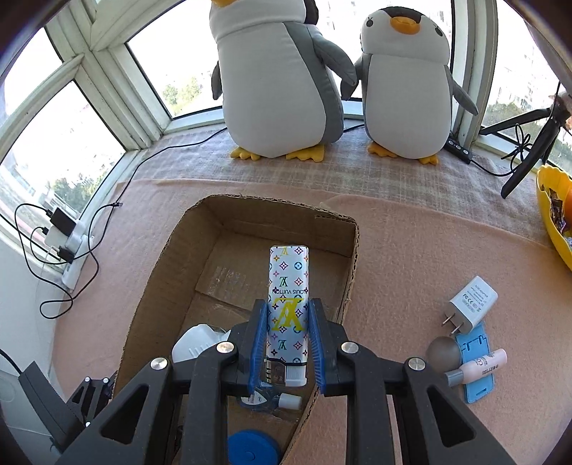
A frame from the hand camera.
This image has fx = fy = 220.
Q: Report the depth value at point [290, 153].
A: 0.298 meters
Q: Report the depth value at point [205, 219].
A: 0.229 meters
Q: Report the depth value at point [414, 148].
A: 0.231 meters
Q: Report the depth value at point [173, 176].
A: 0.361 meters
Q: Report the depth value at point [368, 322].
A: 0.181 meters
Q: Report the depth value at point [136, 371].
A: 0.160 meters
